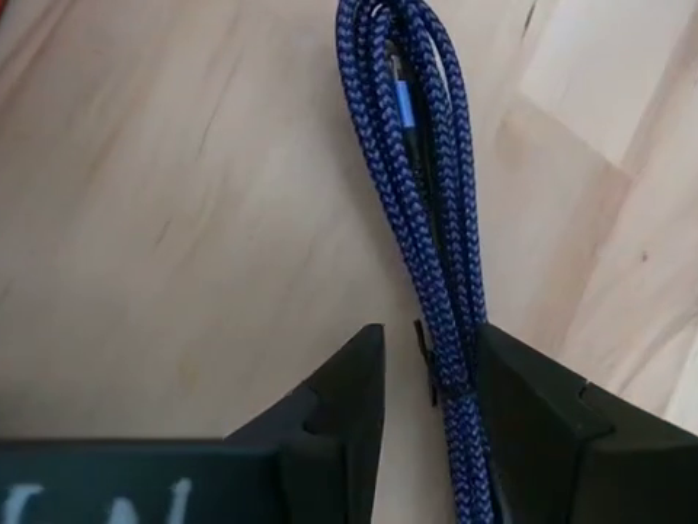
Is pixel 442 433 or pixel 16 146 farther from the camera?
pixel 442 433

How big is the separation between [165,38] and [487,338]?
0.087 metres

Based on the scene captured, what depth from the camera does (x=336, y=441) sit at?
0.058 metres

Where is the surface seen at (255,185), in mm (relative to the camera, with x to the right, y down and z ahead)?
(-19, -16, 99)

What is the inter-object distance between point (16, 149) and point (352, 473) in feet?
0.266

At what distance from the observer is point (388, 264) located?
107 mm

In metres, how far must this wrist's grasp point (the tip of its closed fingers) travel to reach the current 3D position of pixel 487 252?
0.027

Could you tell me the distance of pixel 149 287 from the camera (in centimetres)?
9.5

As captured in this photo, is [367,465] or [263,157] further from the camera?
[263,157]

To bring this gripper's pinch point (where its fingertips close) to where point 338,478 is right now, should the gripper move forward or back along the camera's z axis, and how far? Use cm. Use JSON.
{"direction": "back", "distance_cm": 5.2}

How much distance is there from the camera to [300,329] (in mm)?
103

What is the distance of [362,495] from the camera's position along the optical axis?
76mm

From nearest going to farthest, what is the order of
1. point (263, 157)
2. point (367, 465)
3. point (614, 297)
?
point (367, 465)
point (263, 157)
point (614, 297)

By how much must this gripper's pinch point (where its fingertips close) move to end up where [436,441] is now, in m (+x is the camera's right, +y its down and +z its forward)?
(0.002, 0.023, 0.003)

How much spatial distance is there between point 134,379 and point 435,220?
2.75 inches

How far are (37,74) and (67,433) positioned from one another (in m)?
0.066

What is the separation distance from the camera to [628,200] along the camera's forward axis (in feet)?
0.408

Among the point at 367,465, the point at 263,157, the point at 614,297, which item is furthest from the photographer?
the point at 614,297

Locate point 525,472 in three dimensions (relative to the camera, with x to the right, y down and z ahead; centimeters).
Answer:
(2.9, 3.5, 7.5)

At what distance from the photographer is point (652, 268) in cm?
12.8

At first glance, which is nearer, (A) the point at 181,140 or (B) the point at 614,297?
(A) the point at 181,140

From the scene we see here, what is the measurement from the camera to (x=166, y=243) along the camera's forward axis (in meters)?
0.096

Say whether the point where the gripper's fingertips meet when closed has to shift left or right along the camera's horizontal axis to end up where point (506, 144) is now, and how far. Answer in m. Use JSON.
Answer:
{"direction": "right", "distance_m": 0.020}

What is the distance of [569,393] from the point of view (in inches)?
2.69

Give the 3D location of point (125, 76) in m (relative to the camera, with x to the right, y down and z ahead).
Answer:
(-0.042, -0.035, 0.093)

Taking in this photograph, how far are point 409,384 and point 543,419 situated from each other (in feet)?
0.143

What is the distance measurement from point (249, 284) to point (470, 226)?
0.050 m
